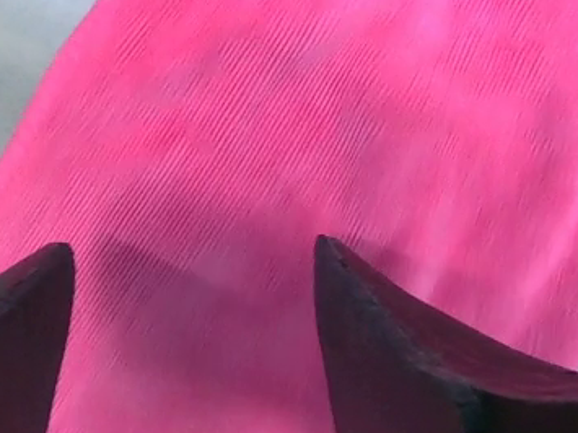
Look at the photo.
Left or right of the gripper: the pink towel at (412, 20)? Use a full sentence.
For alignment with the pink towel at (412, 20), the direction of travel is right.
From the tips of the fingers, how far forward along the approach axis is the pink towel at (412, 20)? Use a full sentence.
The fingertips would draw level with the pink towel at (412, 20) after a forward move of 4.1 cm.
